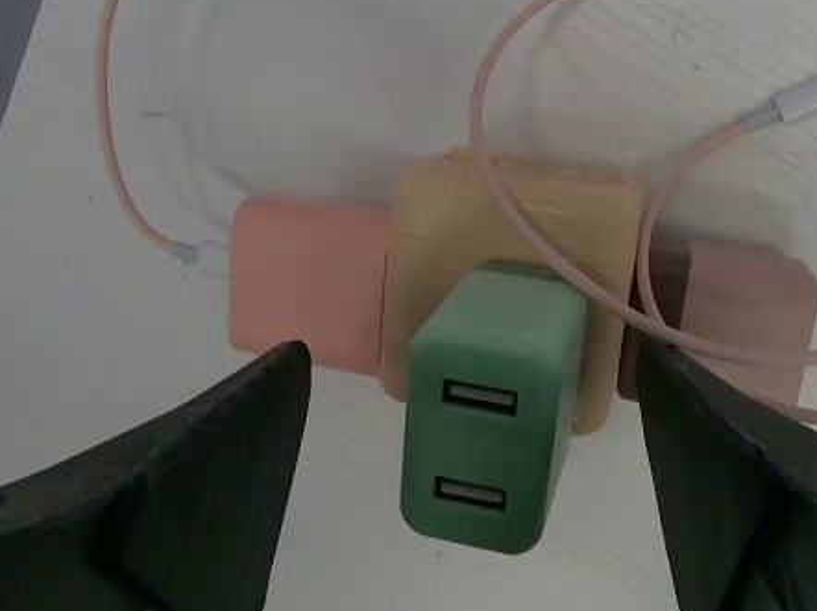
Is the robot's gripper left of the beige socket cube seen at (583, 205) in this frame?
(1) Yes (2) No
=> (1) Yes
Which direction on screen, down or up, brings the green USB charger seen at (496, 353) to the beige socket cube seen at (583, 205)?
(1) up (2) down
=> (1) up
